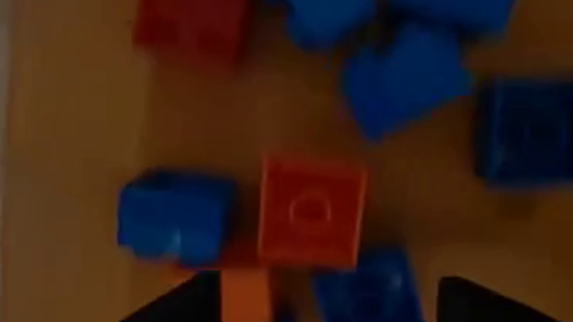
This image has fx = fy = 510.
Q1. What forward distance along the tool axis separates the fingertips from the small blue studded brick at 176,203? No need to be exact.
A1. 5 centimetres

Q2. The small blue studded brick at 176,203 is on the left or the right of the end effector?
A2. left

